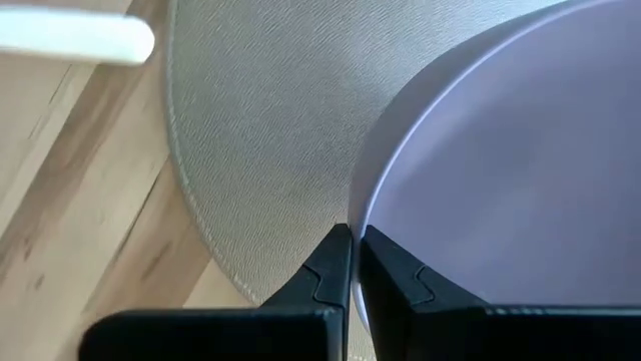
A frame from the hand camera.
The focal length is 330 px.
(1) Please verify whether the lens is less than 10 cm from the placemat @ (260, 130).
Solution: nope
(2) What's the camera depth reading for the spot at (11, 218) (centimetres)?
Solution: Looks like 14.2 cm.
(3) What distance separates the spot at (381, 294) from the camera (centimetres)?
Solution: Roughly 7.7 cm from the viewpoint.
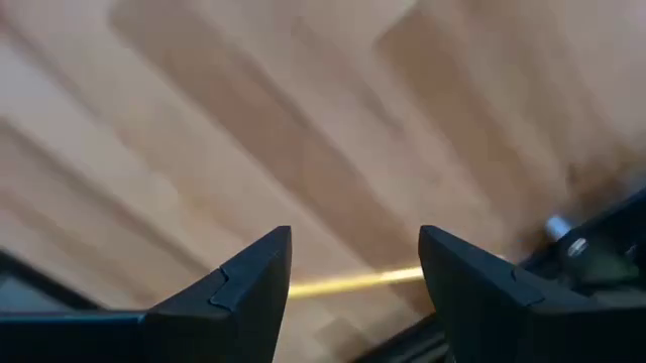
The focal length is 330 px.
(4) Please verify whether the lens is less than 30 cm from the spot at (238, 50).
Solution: yep
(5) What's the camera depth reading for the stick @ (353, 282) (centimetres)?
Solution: Looks like 25.4 cm.
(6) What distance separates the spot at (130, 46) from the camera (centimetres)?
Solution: Roughly 17.7 cm from the viewpoint.
